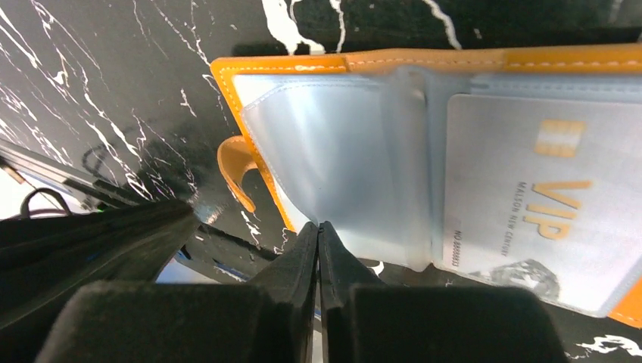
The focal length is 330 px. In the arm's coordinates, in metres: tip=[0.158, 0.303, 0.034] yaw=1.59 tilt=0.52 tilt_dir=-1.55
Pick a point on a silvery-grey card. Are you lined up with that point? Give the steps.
Silvery-grey card: pixel (530, 181)
Going straight down, the gripper lands at: (325, 214)
Offset right in the image: about 0.063 m
Offset up in the image: about 0.057 m
Image right, in the arm's axes = (cos(yaw), sin(yaw)) = (cos(1.59), sin(1.59)) = (-0.019, 1.000)
Image up, in the arm's axes = (-sin(yaw), cos(yaw)) = (-1.000, -0.019)
Move = offset right * image right + offset up * image up = 0.063 * (-0.019, 1.000) + 0.057 * (-1.000, -0.019) = (-0.058, 0.062) m
Target = tip + move = (0.158, 0.303) + (-0.058, 0.062) = (0.100, 0.365) m
Length of the move = sqrt((-0.058)^2 + 0.062^2) = 0.085 m
Lined up (within 0.02 m)? 0.085 >= 0.02, so no
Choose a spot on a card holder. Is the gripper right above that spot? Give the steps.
Card holder: pixel (424, 60)
Going straight down, the gripper lands at: (325, 214)
Offset right in the image: about 0.025 m
Offset up in the image: about 0.081 m
Image right, in the arm's axes = (cos(yaw), sin(yaw)) = (cos(1.59), sin(1.59)) = (-0.019, 1.000)
Image up, in the arm's axes = (-sin(yaw), cos(yaw)) = (-1.000, -0.019)
Move = offset right * image right + offset up * image up = 0.025 * (-0.019, 1.000) + 0.081 * (-1.000, -0.019) = (-0.081, 0.023) m
Target = tip + move = (0.158, 0.303) + (-0.081, 0.023) = (0.077, 0.326) m
Length of the move = sqrt((-0.081)^2 + 0.023^2) = 0.084 m
Lined up (within 0.02 m)? 0.084 >= 0.02, so no
